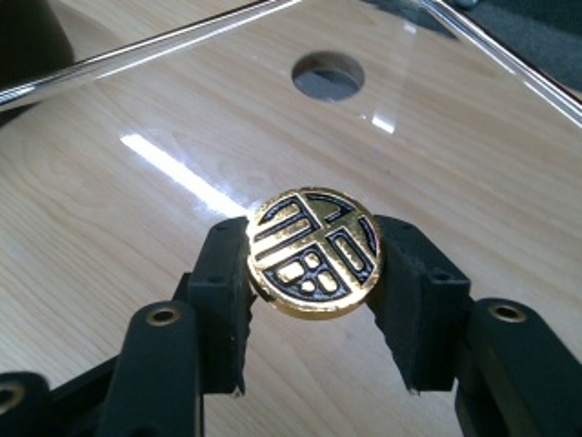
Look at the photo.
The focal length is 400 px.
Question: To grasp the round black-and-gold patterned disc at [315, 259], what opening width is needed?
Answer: Around 3.0 centimetres.

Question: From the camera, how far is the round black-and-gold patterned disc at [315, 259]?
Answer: Around 8.9 centimetres.

